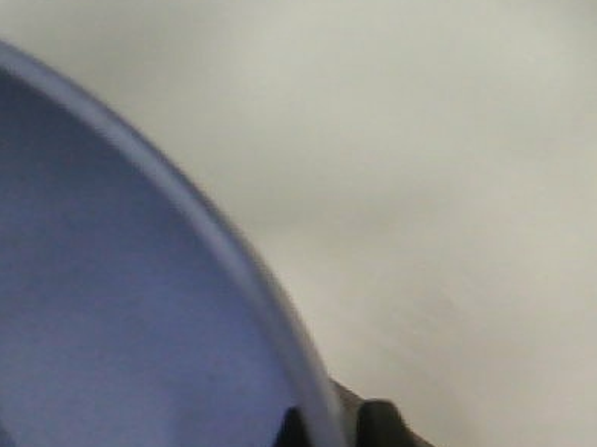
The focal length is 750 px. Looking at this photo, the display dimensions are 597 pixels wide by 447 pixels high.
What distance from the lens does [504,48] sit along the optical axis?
0.25m

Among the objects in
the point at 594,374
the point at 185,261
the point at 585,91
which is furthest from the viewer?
the point at 594,374

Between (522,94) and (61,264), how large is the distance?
17.1 cm

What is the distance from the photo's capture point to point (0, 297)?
0.15m

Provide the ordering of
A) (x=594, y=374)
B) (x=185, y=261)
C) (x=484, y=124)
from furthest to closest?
(x=594, y=374) > (x=484, y=124) > (x=185, y=261)

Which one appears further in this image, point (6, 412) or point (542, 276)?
point (542, 276)

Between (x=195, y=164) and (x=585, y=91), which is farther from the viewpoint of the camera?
(x=195, y=164)

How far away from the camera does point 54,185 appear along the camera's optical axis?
0.14 metres

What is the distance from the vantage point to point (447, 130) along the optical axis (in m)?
0.28

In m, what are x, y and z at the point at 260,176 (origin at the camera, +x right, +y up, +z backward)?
(-0.016, 0.020, -0.331)

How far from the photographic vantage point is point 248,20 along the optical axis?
284mm

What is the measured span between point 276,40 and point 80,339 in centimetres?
16.6

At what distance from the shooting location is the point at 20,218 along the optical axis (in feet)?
0.48

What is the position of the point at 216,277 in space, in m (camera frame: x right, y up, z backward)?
(-0.015, -0.010, -0.139)

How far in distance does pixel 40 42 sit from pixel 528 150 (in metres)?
0.21

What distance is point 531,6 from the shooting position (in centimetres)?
23.7

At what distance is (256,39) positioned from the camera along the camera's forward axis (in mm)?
288

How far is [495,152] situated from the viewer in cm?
27.4

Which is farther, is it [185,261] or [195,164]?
[195,164]

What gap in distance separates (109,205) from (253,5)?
0.16 metres

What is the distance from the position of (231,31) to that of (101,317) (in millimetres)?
169

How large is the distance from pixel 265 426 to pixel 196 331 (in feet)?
0.07

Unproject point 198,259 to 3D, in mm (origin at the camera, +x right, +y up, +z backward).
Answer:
(-19, -7, -140)
